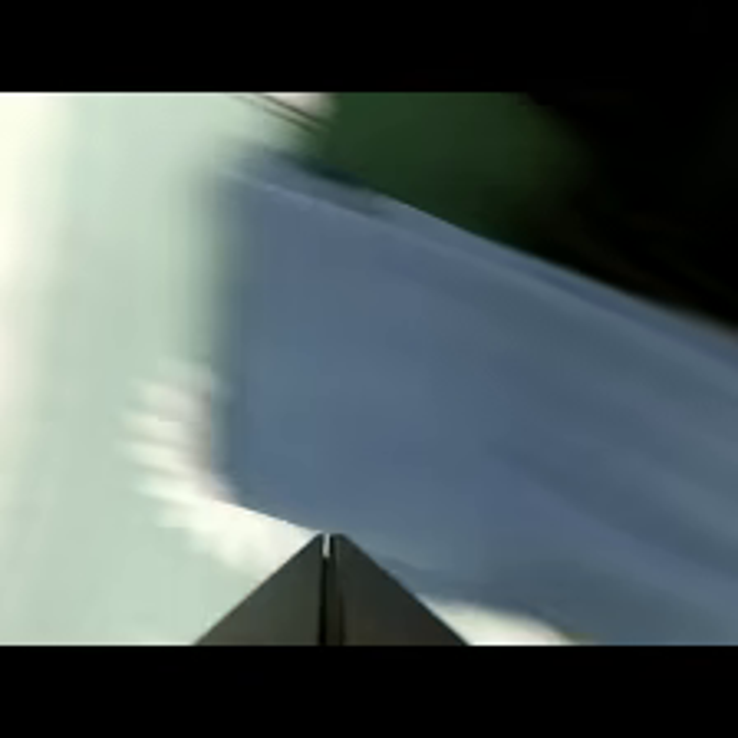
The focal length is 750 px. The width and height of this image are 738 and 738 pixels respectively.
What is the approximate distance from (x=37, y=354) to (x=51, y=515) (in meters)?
0.10

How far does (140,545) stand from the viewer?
46.1cm

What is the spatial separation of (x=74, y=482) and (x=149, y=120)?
214 millimetres

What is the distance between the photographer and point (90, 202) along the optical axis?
0.42m

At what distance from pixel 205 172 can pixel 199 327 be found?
3.27 inches

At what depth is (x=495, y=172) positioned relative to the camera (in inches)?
14.83

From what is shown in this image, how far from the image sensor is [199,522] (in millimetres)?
451

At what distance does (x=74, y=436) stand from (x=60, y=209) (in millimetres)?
131

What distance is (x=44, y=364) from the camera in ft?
1.44

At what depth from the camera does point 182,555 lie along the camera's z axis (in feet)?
1.50

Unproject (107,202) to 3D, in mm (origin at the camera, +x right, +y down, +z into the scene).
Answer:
(-117, -114, 415)

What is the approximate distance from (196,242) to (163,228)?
0.065 ft

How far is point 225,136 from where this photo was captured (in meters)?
0.40

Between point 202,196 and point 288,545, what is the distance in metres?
0.20

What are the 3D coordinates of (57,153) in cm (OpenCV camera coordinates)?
(-14.4, -14.1, 41.5)

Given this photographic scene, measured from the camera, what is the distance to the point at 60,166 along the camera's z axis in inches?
16.39

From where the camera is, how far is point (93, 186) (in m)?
0.41

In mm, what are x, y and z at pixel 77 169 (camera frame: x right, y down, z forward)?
(-133, -132, 415)
